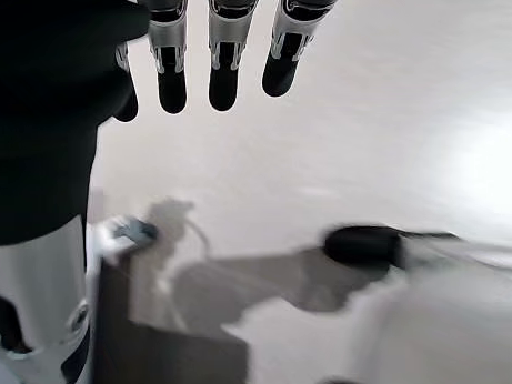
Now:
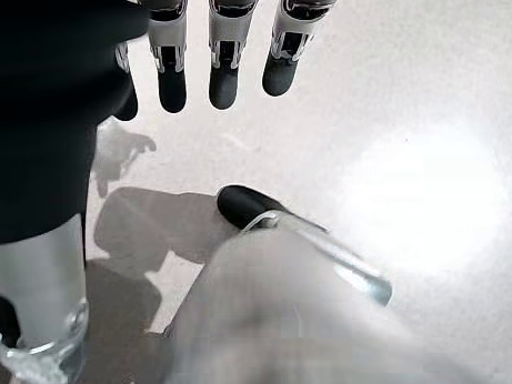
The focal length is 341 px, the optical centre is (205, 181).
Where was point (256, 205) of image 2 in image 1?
[362, 234]
